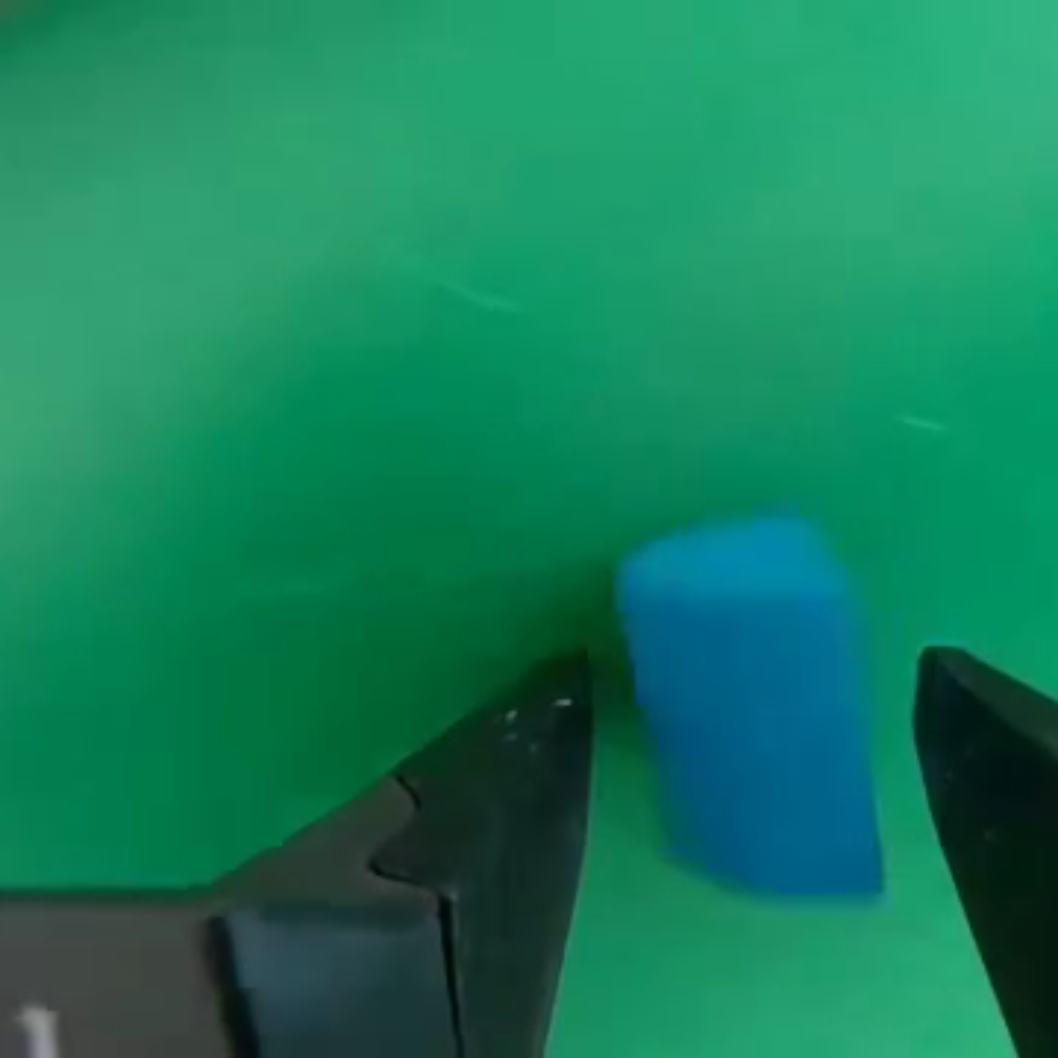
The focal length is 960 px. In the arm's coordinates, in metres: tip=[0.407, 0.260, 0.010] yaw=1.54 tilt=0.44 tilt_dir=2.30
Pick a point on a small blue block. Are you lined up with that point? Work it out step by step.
Small blue block: at (745, 706)
Where the gripper would land: (754, 703)
Error right in the image: about -0.005 m
Error up in the image: about 0.002 m
Image right, in the arm's axes = (cos(yaw), sin(yaw)) = (cos(1.54), sin(1.54)) = (0.031, 1.000)
Image up, in the arm's axes = (-sin(yaw), cos(yaw)) = (-1.000, 0.031)
Move = error right * image right + error up * image up = -0.005 * (0.031, 1.000) + 0.002 * (-1.000, 0.031) = (-0.002, -0.005) m
Goal = tip + move = (0.407, 0.260) + (-0.002, -0.005) = (0.405, 0.255) m
Length of the move = sqrt((-0.002)^2 + (-0.005)^2) = 0.005 m
Lined up (within 0.02 m)? 0.005 < 0.02, so yes
